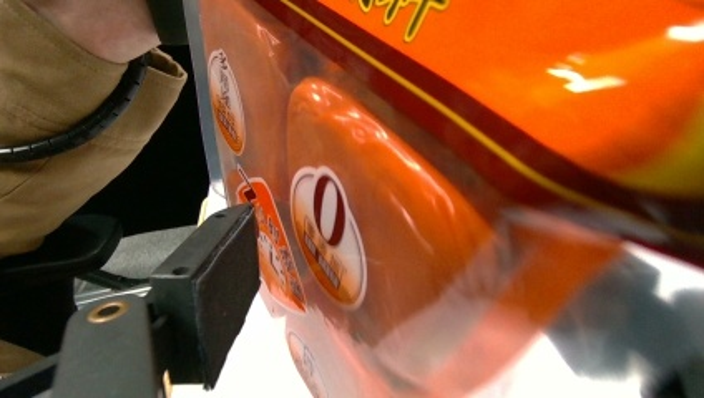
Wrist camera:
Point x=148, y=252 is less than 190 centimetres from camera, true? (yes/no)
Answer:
yes
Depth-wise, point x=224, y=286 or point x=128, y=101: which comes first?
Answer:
point x=224, y=286
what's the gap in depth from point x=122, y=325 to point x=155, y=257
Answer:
136 centimetres
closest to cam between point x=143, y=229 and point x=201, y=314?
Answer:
point x=201, y=314
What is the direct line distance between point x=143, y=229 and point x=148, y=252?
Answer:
10 centimetres
